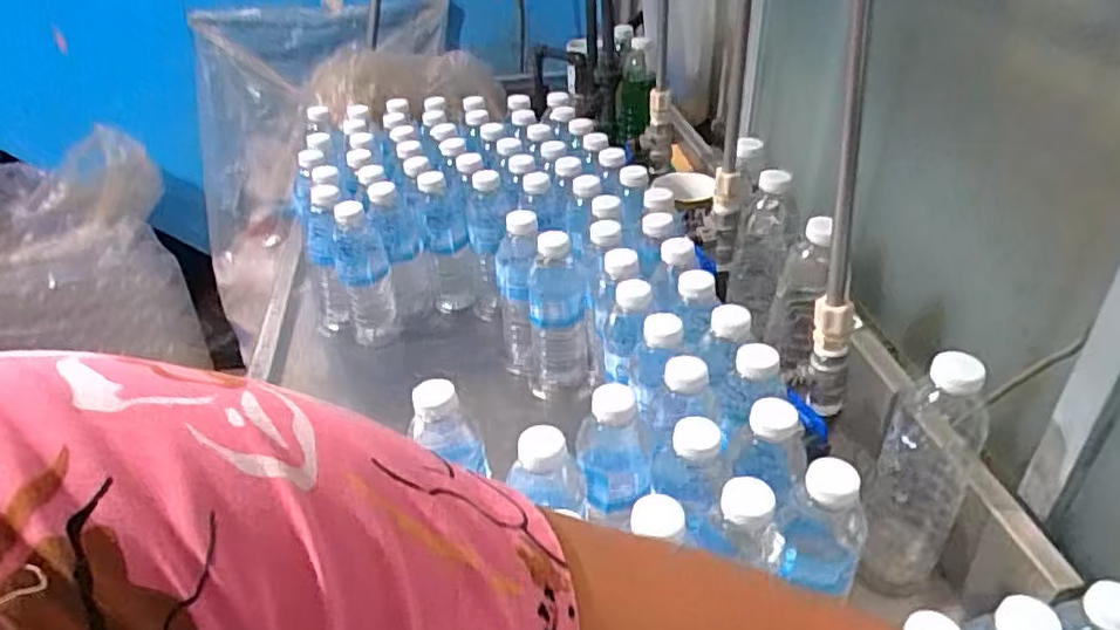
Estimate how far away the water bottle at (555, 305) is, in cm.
80.0
